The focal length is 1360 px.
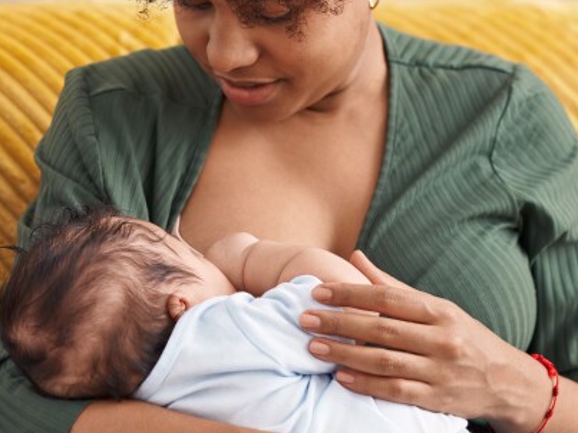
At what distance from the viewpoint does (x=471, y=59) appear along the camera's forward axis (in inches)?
62.9

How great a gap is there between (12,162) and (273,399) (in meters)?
0.56

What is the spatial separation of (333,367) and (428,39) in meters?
0.61

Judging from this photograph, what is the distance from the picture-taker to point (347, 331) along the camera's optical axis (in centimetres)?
123

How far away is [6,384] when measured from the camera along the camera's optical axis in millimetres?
1308

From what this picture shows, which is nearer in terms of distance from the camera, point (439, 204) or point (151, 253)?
point (151, 253)

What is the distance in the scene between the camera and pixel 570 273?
1.50 meters

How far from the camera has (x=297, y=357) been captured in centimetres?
122

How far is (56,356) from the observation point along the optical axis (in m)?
1.23

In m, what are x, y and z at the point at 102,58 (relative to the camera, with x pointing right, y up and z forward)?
(-0.24, 0.20, 1.73)

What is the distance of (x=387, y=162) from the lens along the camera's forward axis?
1501 mm

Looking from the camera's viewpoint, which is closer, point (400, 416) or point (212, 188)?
point (400, 416)

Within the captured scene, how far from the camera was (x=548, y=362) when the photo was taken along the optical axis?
4.65 ft

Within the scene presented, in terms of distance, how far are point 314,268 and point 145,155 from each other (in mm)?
279

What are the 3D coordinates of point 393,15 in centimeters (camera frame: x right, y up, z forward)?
(14, 28, 188)

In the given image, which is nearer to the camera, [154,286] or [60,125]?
[154,286]

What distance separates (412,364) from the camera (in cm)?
124

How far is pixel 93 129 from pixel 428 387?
455 millimetres

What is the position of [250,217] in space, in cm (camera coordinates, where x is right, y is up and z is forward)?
(-4, 0, 145)

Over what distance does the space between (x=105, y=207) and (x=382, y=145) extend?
0.36 meters

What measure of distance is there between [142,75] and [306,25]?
27 centimetres
